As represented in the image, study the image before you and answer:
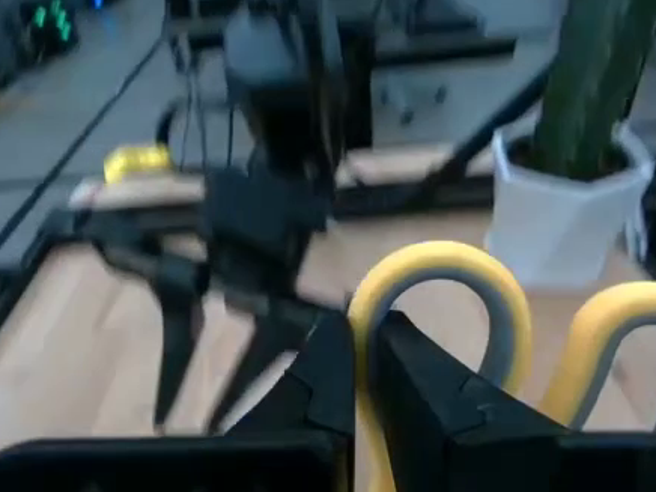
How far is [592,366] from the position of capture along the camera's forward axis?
97 mm

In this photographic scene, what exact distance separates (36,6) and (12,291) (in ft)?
16.69

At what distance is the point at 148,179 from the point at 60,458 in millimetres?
800

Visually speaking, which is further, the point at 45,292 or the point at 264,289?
the point at 45,292

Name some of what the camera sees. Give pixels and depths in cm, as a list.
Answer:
- yellow-handled scissors [647,342]: 46.3 cm

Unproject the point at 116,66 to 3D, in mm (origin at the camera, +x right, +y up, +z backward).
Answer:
(-1880, 1590, -4231)

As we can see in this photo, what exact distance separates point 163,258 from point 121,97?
3843 mm

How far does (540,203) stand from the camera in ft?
1.52

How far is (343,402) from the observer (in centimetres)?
6.6

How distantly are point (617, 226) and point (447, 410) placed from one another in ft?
1.58

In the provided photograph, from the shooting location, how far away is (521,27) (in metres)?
1.01

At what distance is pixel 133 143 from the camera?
296.9cm

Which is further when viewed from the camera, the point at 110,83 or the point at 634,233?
the point at 110,83

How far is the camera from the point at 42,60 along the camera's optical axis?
4.57 meters

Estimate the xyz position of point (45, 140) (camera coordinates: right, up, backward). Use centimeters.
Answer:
(-186.3, 69.4, -312.7)

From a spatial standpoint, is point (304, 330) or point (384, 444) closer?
point (384, 444)

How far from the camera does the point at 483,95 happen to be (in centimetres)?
311.6

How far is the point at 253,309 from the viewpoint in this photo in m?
0.27
